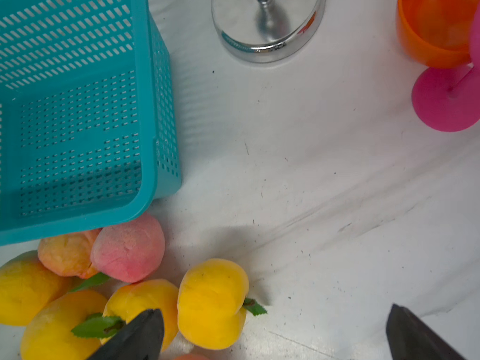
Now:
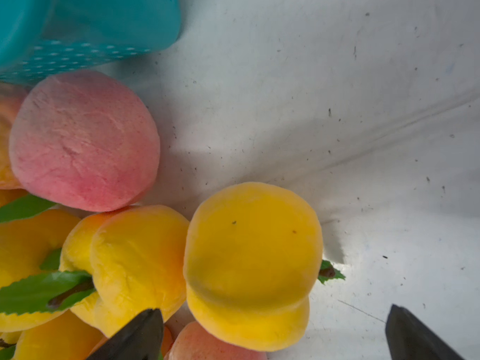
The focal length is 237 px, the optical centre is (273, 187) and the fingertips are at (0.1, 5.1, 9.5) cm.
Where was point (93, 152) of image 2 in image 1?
[137, 248]
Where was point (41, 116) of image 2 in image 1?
[116, 233]
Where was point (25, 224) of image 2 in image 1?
[76, 297]
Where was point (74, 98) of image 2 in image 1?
[131, 224]
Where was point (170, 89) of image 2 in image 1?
[172, 213]
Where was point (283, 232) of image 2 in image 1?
[225, 279]
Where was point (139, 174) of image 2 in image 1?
[154, 259]
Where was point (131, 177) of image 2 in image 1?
[151, 261]
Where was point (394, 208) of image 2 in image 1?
[289, 268]
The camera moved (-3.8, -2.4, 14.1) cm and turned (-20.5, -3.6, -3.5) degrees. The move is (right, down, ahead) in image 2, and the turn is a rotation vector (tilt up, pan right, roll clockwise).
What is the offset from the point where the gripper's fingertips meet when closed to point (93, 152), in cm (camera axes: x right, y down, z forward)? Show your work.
In image 1: (137, 248)
Lens distortion: small
With the camera's turn undone = (137, 248) rotated by (20.5, 3.6, 3.5) degrees = (158, 154)
Disparity in x = 158 - 93 = 65 px
Pixels from centre = 158 - 273 = -115 px
Depth = (focal length × move right - pixels from centre × move ahead) / disparity = (237 × (-3.8) - (-115) × 14.1) / 65 = (-900.6 - (-1621.5)) / 65 = 720.9 / 65 = 11.1 cm
Right of the camera = (x - centre x) × depth / focal length = (93 - 273) × 11.1 / 237 = -8.4 cm
Down from the camera = (y - centre y) × depth / focal length = (152 - 187) × 11.1 / 237 = -1.6 cm
Offset = (right, down, depth) - fingertips = (-8.4, -1.6, 11.1) - (0.1, 5.1, 9.5) = (-8.5, -6.7, 1.6) cm
Between the fingers? no
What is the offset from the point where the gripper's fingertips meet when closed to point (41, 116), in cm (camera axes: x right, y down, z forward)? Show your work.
In image 1: (116, 233)
Lens distortion: small
With the camera's turn undone = (116, 233) rotated by (20.5, 3.6, 3.5) degrees = (136, 138)
Disparity in x = 136 - 41 = 95 px
Pixels from centre = 136 - 273 = -137 px
Depth = (focal length × move right - pixels from centre × move ahead) / disparity = (237 × (-3.8) - (-137) × 14.1) / 95 = (-900.6 - (-1931.7)) / 95 = 1031.1 / 95 = 10.9 cm
Right of the camera ≈ -10.7 cm
Down from the camera ≈ -3.0 cm
Offset = (right, down, depth) - fingertips = (-10.7, -3.0, 10.9) - (0.1, 5.1, 9.5) = (-10.8, -8.1, 1.4) cm
Between the fingers? no
